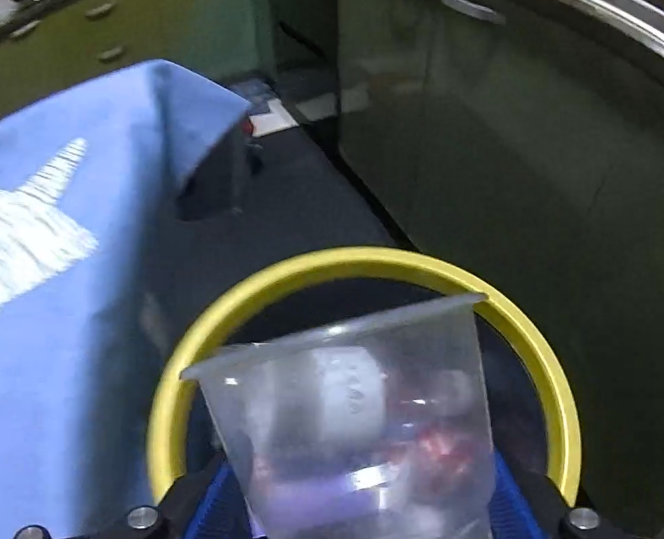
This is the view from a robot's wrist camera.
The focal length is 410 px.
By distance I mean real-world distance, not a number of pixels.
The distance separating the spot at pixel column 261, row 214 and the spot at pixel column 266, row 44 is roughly 34 inches.
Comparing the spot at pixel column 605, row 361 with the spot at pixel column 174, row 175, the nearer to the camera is the spot at pixel column 174, row 175.
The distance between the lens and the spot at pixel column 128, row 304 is 9 inches.
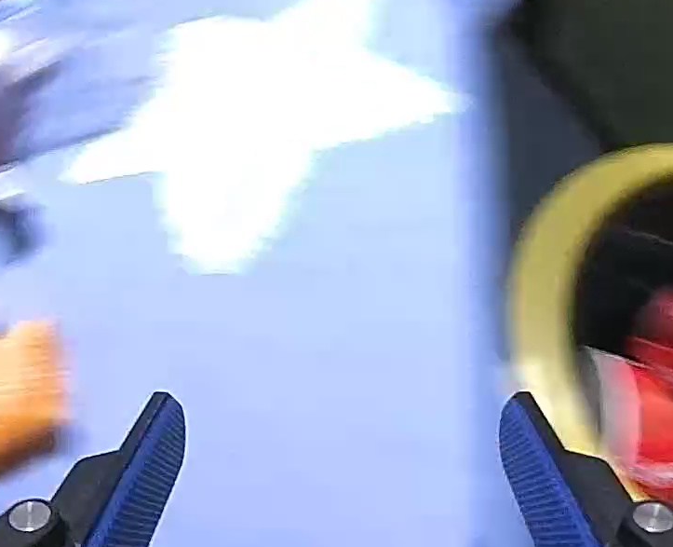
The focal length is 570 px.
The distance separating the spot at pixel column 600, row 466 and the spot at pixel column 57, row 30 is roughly 20 inches.
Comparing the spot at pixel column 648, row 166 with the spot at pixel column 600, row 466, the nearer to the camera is the spot at pixel column 600, row 466.
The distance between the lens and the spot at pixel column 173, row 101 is 13 inches.
